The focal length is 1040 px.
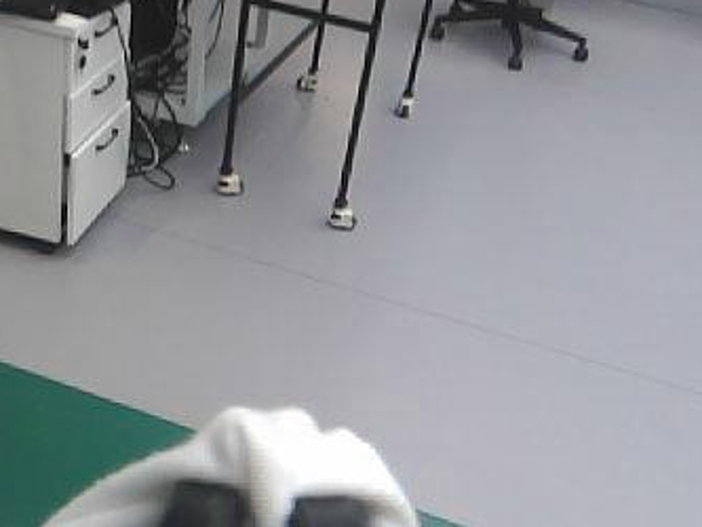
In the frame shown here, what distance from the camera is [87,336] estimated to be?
211.7cm

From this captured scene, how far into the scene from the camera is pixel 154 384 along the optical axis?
202.1cm

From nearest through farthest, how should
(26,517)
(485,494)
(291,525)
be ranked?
1. (291,525)
2. (26,517)
3. (485,494)

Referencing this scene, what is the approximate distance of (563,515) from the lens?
6.307ft

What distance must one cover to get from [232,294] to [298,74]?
1443 millimetres

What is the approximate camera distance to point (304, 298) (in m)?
2.388

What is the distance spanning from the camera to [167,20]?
2755mm

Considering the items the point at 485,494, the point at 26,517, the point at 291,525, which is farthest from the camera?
the point at 485,494

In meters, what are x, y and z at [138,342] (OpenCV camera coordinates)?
(-0.441, 0.164, 2.126)

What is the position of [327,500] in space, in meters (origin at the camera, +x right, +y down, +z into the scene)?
(-0.002, 0.025, 0.111)

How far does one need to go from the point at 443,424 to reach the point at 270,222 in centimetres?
82.7

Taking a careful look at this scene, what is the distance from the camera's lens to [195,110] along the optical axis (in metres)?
2.881

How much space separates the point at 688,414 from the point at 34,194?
1496 millimetres

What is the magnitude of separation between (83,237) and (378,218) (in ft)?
2.605

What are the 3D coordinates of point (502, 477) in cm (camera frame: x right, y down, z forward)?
(28.0, 39.9, 197.5)

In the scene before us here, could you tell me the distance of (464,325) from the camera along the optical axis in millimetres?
2413

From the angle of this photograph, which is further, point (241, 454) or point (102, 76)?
point (102, 76)

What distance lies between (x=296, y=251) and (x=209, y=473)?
2.445 metres

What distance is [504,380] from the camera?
2252mm

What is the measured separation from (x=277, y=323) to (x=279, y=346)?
0.083 metres

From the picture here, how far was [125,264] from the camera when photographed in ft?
7.800

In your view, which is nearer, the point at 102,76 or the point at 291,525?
the point at 291,525

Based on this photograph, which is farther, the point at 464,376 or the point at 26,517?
the point at 464,376
